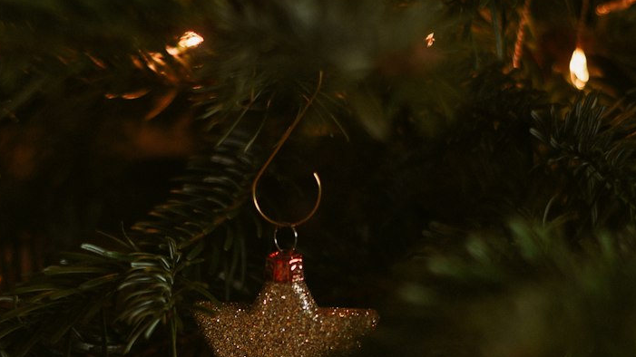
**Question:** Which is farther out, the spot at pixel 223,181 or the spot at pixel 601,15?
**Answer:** spot at pixel 601,15

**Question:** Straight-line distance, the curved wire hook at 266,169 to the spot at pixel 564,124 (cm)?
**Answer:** 9.0

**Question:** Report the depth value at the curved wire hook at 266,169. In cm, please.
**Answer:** 37.2

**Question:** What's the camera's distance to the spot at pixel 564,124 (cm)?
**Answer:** 33.6

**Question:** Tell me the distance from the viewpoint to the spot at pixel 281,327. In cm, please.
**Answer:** 34.9

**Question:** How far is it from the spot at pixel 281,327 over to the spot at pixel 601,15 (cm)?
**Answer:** 17.1

